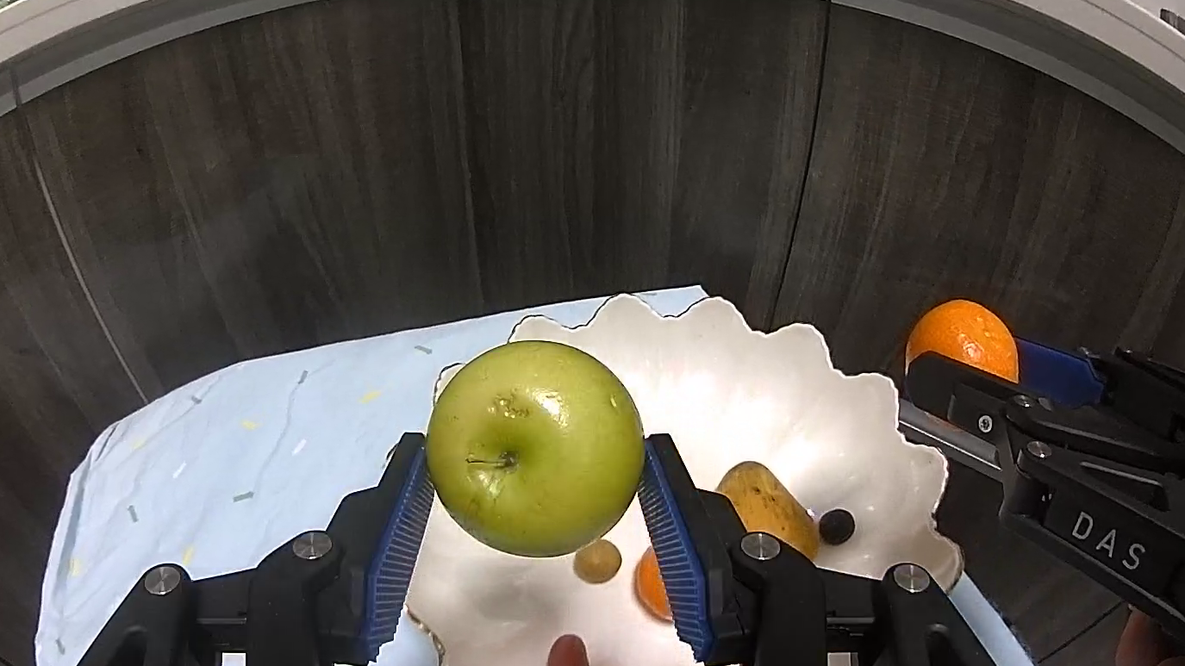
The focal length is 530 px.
the green apple z distance from camera	10 cm
estimated width of the green apple	4 cm
the scalloped white bowl depth	32 cm
